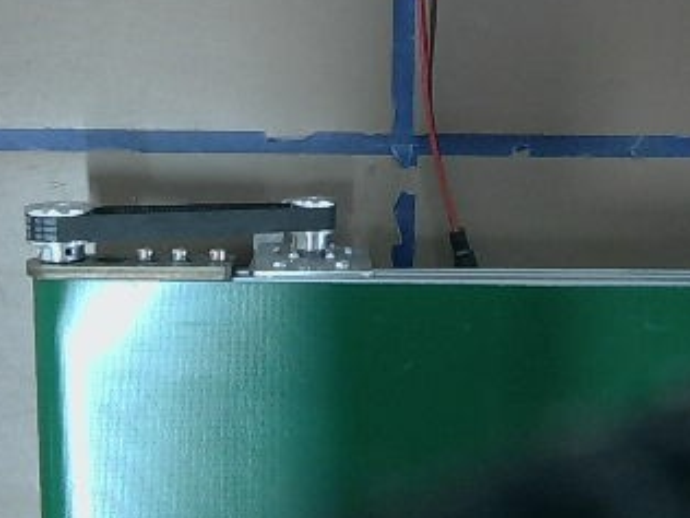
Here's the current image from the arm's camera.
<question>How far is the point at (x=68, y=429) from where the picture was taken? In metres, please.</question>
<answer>I'd say 0.402 m.</answer>
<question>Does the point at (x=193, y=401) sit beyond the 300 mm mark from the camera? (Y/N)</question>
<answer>Y</answer>
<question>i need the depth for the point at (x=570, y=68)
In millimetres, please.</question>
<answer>It's 452 mm away.</answer>
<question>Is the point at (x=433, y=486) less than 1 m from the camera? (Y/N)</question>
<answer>Y</answer>
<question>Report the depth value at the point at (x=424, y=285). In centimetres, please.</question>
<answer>The point at (x=424, y=285) sits about 39.5 cm away.</answer>
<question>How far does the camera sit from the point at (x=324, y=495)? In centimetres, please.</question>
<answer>The depth is 41.0 cm.</answer>
